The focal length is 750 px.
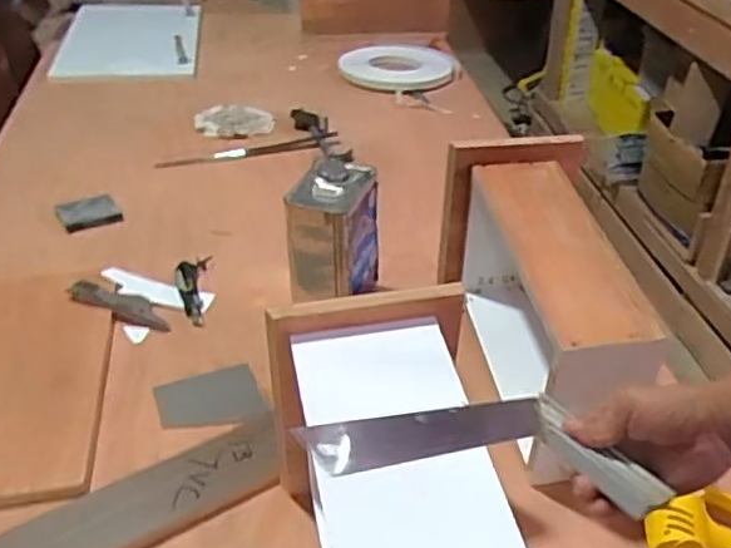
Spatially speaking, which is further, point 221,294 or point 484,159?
point 221,294

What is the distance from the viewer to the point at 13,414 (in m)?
1.360

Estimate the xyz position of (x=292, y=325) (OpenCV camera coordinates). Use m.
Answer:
(-0.077, 0.056, 0.819)

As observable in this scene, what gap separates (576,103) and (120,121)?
1.503 m

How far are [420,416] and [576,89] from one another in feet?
7.448

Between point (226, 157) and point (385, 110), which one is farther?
point (385, 110)

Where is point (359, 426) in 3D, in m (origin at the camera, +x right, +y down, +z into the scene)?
(-0.003, 0.097, 0.477)

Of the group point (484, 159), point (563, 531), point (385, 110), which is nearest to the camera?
point (563, 531)

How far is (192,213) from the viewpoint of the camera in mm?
1593

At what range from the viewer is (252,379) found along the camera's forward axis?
1.189 m

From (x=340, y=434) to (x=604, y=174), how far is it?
1.851 metres

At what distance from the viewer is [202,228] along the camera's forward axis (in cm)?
154.2

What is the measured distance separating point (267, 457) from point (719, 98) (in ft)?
4.506

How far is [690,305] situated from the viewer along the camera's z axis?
5.970 ft

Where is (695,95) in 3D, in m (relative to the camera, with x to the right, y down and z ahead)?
(0.811, -0.441, 1.769)

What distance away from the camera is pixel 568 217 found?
1.045 meters

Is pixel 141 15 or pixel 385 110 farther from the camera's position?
pixel 141 15

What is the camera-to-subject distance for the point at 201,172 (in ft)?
5.718

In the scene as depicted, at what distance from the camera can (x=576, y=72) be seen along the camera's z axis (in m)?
2.515

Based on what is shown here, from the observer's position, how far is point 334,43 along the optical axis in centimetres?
227.7

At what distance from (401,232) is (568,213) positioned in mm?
506

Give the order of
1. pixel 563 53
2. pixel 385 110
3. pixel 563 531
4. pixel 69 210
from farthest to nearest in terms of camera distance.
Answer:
pixel 563 53 > pixel 385 110 > pixel 69 210 > pixel 563 531

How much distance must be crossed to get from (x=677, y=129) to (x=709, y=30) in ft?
1.120
